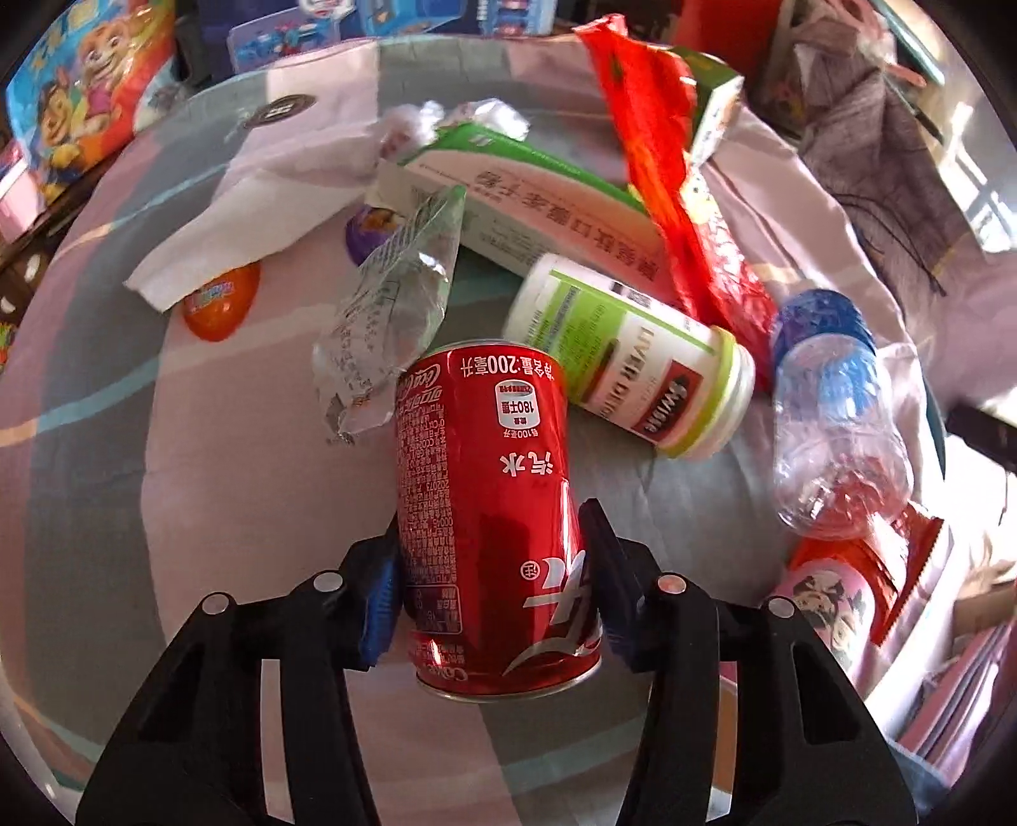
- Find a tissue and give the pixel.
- 267,191
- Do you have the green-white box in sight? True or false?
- True
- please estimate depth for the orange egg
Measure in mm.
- 156 mm
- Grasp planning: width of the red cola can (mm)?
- 47 mm
